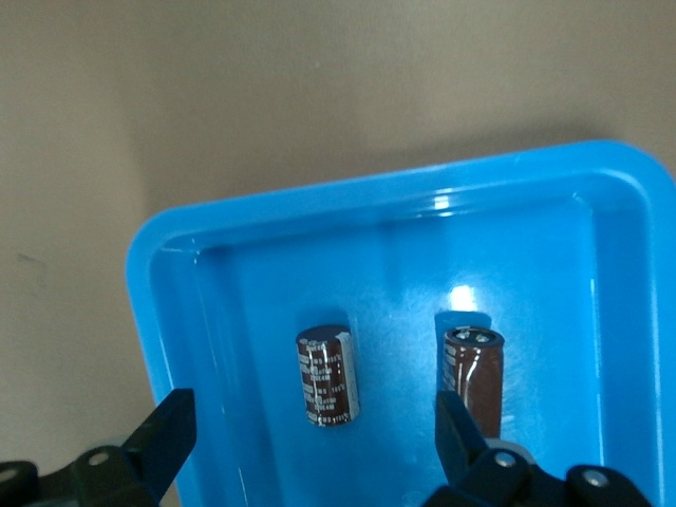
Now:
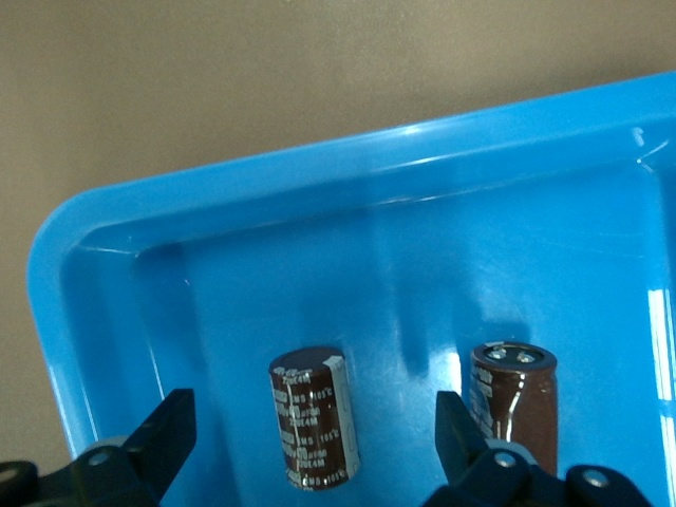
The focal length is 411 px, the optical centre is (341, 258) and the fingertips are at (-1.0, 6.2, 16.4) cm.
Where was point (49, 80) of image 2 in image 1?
[134, 118]
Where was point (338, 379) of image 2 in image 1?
[345, 349]
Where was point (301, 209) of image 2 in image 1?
[324, 223]
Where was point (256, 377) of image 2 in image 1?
[286, 345]
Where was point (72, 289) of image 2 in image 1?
[155, 278]
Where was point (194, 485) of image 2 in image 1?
[236, 421]
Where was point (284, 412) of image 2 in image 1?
[306, 370]
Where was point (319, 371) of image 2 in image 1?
[332, 342]
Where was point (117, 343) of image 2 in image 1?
[184, 316]
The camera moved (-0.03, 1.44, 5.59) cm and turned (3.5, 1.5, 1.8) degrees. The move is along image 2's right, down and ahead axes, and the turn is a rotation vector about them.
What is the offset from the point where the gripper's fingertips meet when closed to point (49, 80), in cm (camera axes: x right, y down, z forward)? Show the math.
Same point in image 1: (134, 118)
Lens distortion: small
Corrected for the turn = (134, 118) rotated by (-3.5, -1.5, -1.8) degrees = (120, 150)
Shift in x = 120 - 49 = 71 px
Pixels from centre = 120 - 341 = -221 px
Depth = (focal length * move right - pixels from centre * move ahead) / shift = (411 * (-0.03) - (-221) * 5.59) / 71 = (-12.33 - (-1235.39)) / 71 = 1223.06 / 71 = 17.2 cm
Right of the camera: about -12.4 cm
Down from the camera: about -7.6 cm
From the fingertips = (right, down, depth) - fingertips = (-12.4, -7.6, 17.2) - (-1.0, 6.2, 16.4) = (-11.4, -13.8, 0.8) cm
Between the fingers? no
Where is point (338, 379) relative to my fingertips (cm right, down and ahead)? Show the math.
Same point in image 1: (345, 349)
Lens distortion: small
Corrected for the turn = (345, 349) rotated by (-3.5, -1.5, -1.8) degrees = (338, 376)
Shift in y = 376 - 379 = -3 px, too small to triangulate
Estimated depth: about 14.9 cm
Right of the camera = (x - centre x) * depth / focal length = (338 - 341) * 14.9 / 411 = -0.1 cm
Down from the camera = (y - centre y) * depth / focal length = (379 - 258) * 14.9 / 411 = 4.4 cm
From the fingertips = (right, down, depth) - fingertips = (-0.1, 4.4, 14.9) - (-1.0, 6.2, 16.4) = (0.9, -1.8, -1.5) cm
Between the fingers? no
